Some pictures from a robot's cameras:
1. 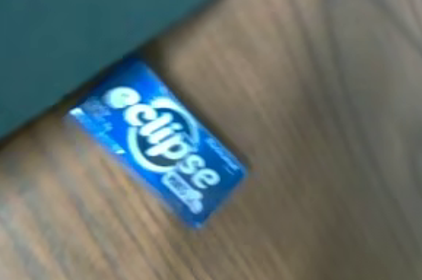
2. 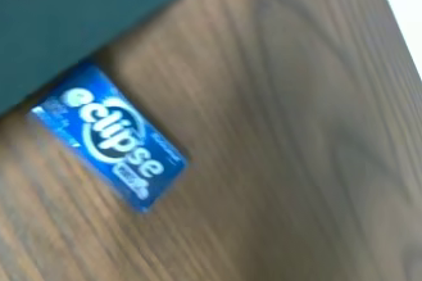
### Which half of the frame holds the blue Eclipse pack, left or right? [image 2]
left

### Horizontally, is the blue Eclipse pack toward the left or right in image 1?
left

